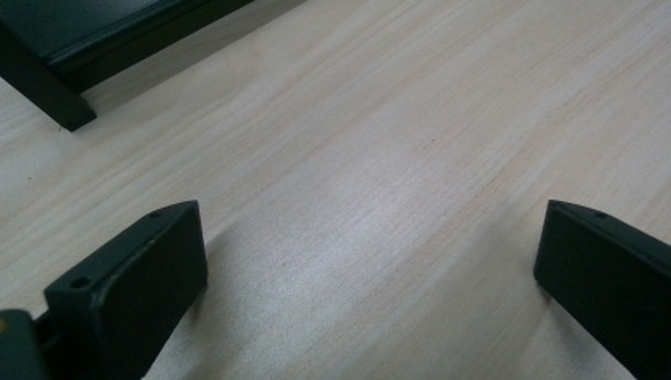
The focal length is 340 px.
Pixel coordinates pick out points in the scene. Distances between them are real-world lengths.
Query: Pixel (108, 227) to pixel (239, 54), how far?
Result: 84 millimetres
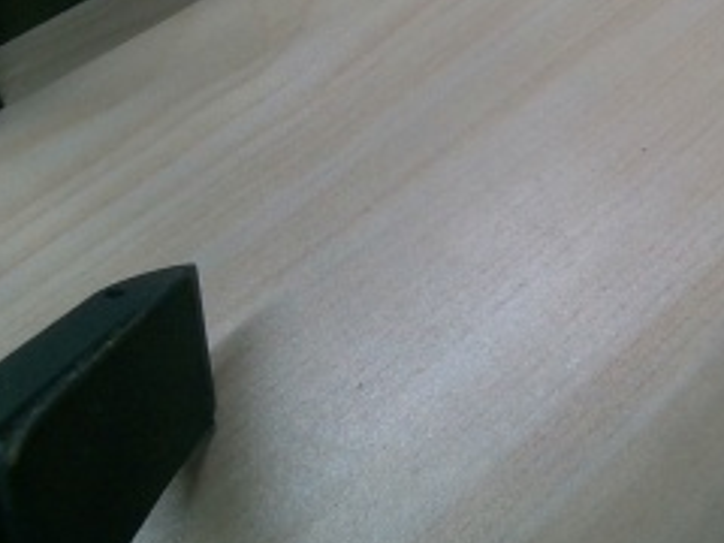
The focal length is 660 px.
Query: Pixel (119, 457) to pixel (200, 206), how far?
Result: 60 millimetres
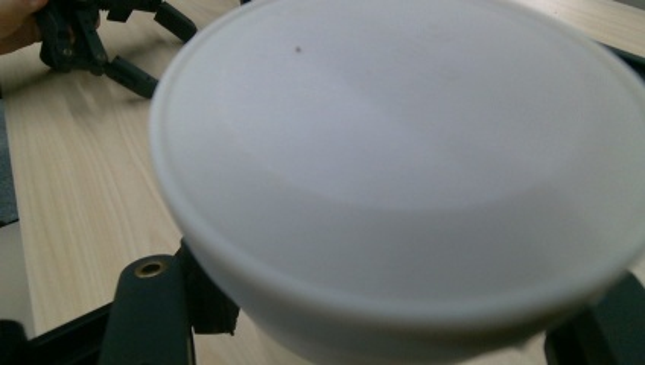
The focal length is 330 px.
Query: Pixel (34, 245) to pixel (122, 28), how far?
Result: 269 millimetres
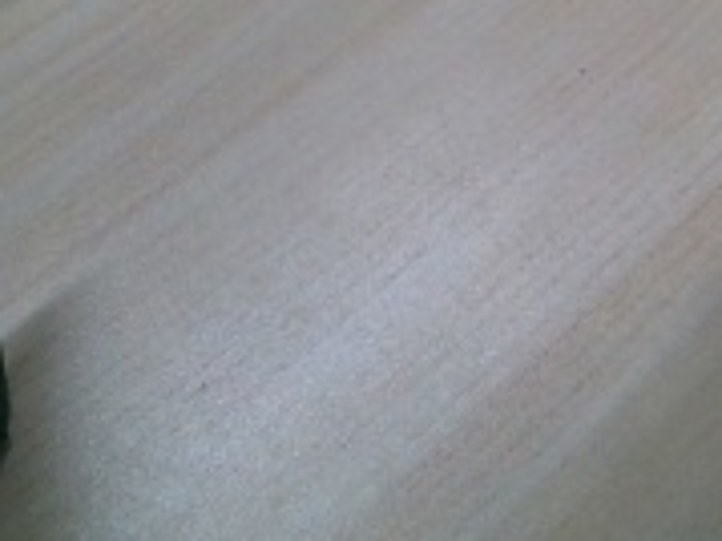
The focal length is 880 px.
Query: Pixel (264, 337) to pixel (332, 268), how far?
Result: 12 millimetres
